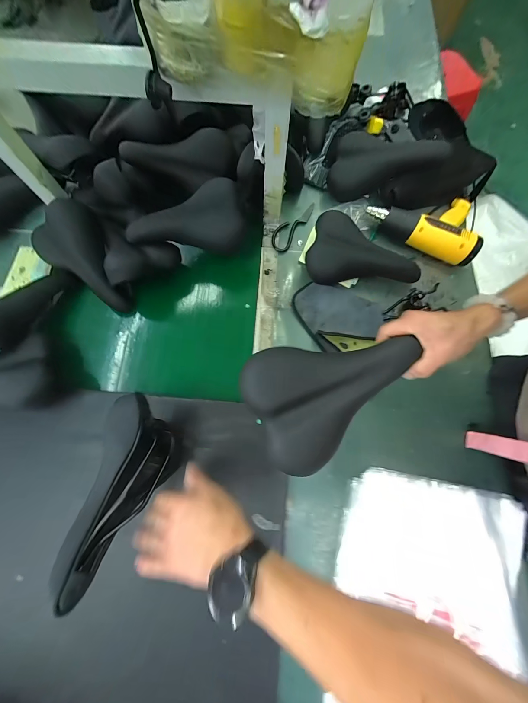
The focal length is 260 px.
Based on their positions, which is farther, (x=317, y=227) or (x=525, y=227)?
(x=525, y=227)

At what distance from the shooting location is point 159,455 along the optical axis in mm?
462

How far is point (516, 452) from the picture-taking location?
41.7 centimetres

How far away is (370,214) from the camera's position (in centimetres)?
63.7

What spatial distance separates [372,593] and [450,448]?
30.8cm

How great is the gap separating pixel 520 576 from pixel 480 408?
0.296 meters

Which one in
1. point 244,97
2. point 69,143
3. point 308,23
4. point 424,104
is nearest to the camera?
point 308,23

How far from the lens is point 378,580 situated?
47.8 cm

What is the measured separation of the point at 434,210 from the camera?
27.18 inches

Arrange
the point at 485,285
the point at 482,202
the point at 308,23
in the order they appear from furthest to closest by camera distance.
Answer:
the point at 482,202
the point at 485,285
the point at 308,23

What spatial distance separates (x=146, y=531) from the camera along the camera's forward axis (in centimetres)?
33.9

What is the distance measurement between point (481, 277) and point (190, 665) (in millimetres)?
1395

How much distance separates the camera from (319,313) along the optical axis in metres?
0.594

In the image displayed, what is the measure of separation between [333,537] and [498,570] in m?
0.303

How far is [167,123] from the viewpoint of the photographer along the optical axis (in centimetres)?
57.4

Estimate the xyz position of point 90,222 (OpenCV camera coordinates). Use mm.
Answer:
(-392, -293, 586)

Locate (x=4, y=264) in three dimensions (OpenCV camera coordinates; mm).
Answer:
(-657, -221, 657)

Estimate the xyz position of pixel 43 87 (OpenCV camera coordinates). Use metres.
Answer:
(-0.347, -0.416, 0.408)

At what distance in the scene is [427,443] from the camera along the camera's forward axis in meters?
0.532

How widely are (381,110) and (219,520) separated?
3.481 ft

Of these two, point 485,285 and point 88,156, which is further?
point 485,285

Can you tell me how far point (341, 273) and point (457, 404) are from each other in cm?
38.3

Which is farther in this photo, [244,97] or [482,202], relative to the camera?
[482,202]
